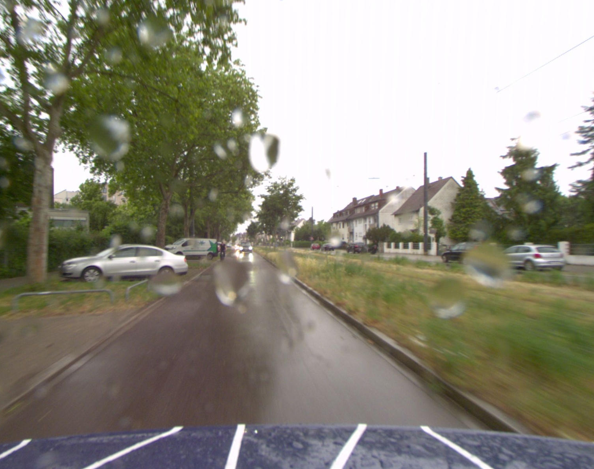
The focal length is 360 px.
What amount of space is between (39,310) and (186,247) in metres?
23.7

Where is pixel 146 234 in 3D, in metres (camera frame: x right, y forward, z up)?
(-13.55, 30.12, 0.03)

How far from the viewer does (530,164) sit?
29.5 meters

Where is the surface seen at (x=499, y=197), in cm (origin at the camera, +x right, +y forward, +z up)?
(1607, 3252, 290)

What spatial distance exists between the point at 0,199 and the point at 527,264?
2533cm

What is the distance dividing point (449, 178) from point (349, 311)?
52.9 m

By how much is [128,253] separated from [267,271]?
26.7ft

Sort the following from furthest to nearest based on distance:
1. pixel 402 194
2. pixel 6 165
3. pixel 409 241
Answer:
pixel 402 194
pixel 409 241
pixel 6 165

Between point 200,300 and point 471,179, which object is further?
point 471,179

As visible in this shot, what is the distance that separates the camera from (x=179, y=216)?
48.7 metres

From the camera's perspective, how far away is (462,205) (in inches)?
2098

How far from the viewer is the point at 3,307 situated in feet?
23.4

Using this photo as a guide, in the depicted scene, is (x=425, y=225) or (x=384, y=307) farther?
(x=425, y=225)

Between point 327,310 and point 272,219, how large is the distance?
31.4m

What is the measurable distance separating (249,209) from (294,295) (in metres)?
50.4

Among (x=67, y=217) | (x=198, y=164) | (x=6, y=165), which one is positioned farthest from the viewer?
(x=67, y=217)

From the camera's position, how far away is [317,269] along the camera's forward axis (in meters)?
16.4

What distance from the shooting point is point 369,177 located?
40.5 m

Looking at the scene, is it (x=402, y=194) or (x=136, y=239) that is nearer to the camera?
(x=136, y=239)

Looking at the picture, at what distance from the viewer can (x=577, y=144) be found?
27594mm

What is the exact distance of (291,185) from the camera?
25736 mm

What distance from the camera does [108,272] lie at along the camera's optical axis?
1175cm

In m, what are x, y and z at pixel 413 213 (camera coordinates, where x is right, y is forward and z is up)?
(16.53, 56.73, 2.99)
